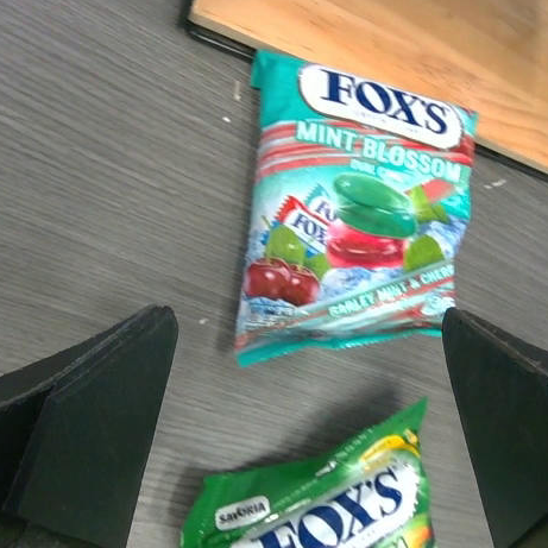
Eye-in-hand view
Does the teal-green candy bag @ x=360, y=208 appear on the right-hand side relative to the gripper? Yes
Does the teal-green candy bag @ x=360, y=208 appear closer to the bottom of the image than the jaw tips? No
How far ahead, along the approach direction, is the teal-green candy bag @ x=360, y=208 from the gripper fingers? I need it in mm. 87
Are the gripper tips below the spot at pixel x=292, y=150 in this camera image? Yes
